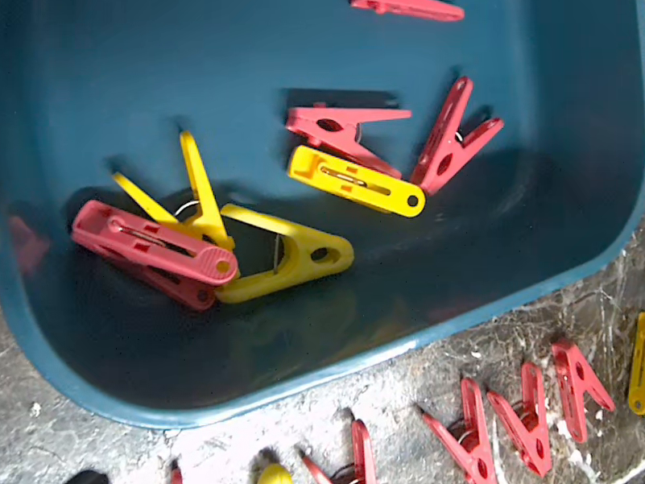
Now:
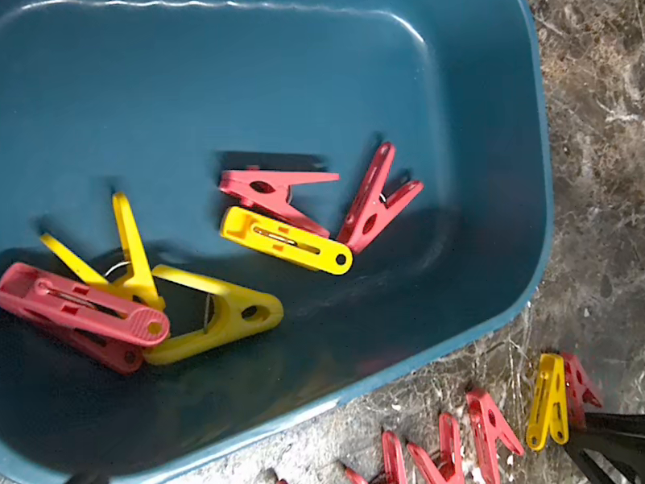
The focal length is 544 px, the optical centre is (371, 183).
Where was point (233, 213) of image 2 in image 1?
[300, 152]
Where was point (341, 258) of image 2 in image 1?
[413, 200]
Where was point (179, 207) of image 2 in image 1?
[246, 146]
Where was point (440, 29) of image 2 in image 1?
out of view
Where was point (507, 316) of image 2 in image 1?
[596, 266]
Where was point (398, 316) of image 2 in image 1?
[477, 260]
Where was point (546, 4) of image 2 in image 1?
out of view
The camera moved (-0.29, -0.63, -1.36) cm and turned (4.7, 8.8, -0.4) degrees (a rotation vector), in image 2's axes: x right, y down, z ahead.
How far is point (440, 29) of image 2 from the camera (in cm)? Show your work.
Same point in image 1: out of view, so can't triangulate
Depth by eye ~ 30.2 cm
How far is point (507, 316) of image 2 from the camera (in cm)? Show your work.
Same point in image 1: (596, 266)
Lens distortion: small, but non-square pixels can throw off triangulation
Depth by eye ~ 24.7 cm
